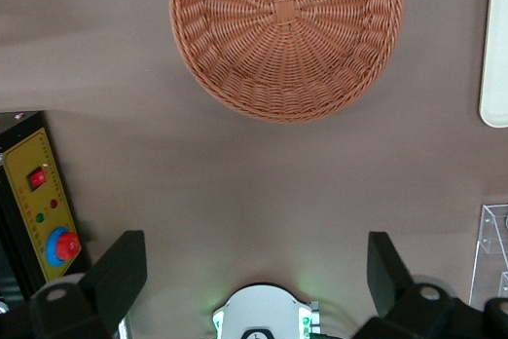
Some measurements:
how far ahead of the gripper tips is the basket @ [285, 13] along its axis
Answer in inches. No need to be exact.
approx. 15 in

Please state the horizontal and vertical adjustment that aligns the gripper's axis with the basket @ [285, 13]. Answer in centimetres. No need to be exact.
1 cm right, then 13 cm up

